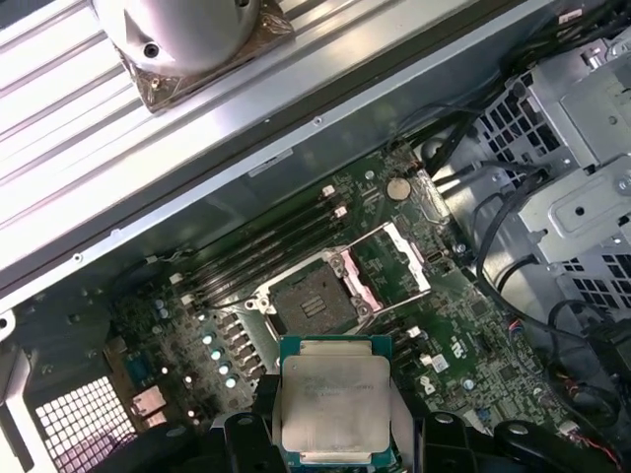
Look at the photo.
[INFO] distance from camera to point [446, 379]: 32.8 centimeters
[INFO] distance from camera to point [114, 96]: 38.2 centimeters
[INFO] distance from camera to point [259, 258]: 33.8 centimeters
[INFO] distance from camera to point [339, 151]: 29.2 centimeters
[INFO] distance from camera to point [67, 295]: 25.4 centimeters
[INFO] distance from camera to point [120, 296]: 33.7 centimeters
